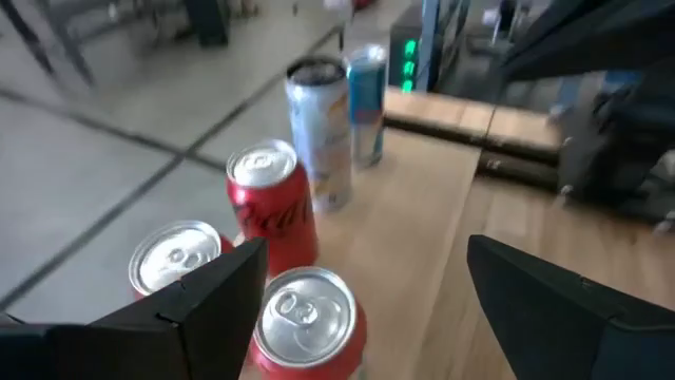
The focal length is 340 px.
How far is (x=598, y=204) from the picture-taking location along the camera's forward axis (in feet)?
1.334

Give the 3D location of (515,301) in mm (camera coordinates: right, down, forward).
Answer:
(43, 26, 83)

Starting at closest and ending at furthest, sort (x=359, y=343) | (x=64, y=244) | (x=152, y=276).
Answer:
(x=359, y=343) → (x=152, y=276) → (x=64, y=244)

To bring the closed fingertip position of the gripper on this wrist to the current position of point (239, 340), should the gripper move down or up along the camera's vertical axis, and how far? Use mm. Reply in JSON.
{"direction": "down", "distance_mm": 17}

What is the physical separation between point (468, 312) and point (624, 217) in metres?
0.235

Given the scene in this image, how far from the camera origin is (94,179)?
1.893 meters

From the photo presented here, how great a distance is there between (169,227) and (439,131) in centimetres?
37.9

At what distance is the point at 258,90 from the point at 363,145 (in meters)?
2.281

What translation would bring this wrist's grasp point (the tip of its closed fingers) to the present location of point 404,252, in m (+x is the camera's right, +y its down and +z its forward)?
(0.053, 0.039, 0.224)

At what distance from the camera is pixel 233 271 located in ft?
0.261

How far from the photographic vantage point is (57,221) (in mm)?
1684

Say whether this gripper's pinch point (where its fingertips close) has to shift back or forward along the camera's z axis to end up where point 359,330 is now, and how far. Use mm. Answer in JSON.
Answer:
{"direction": "forward", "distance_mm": 55}

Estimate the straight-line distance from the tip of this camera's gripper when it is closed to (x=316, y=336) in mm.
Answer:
69

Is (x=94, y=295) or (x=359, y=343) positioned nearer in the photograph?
(x=359, y=343)

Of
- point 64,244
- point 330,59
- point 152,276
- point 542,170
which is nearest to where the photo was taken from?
point 152,276

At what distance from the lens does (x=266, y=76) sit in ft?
8.626

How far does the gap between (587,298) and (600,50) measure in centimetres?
13.1

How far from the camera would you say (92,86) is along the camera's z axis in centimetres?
272.6

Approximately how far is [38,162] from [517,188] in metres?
2.615

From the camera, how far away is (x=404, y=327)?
11.09 inches

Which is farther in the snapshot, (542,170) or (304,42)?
(304,42)

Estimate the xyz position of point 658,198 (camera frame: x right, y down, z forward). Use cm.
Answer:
(36.8, 0.7, 39.0)

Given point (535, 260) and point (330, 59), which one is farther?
point (330, 59)

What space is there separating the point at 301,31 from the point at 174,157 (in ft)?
6.315

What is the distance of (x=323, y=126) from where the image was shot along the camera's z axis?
30.0 cm

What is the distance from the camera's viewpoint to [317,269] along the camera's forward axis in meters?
0.179

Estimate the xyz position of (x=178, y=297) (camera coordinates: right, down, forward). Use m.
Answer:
(-0.031, 0.020, 0.066)
